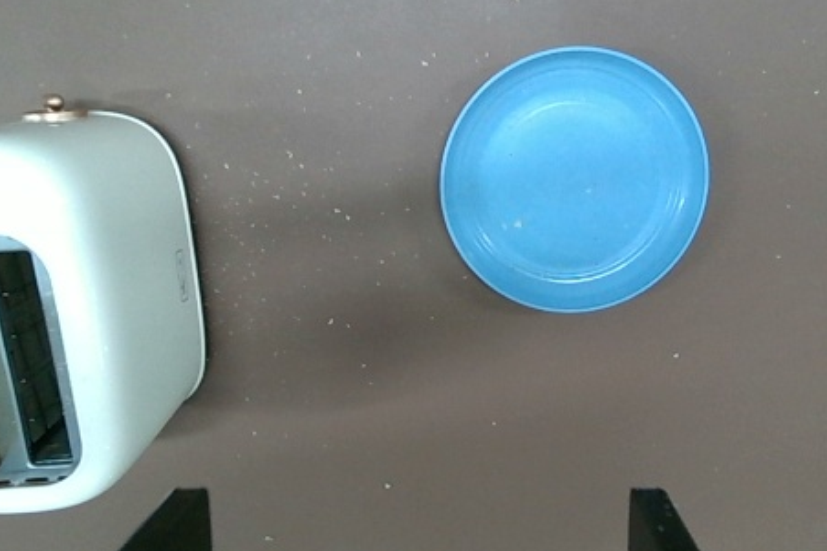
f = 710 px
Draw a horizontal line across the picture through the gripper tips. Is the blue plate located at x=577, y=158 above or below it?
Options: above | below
above
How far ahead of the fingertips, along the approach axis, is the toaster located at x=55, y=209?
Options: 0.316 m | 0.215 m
0.215 m
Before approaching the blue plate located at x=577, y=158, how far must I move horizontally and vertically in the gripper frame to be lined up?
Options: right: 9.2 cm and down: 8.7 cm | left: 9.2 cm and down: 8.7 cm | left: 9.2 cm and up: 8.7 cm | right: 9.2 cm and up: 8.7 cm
right: 9.2 cm and up: 8.7 cm
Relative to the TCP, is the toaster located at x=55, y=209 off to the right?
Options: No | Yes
No
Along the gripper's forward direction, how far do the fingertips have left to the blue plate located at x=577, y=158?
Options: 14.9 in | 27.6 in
14.9 in
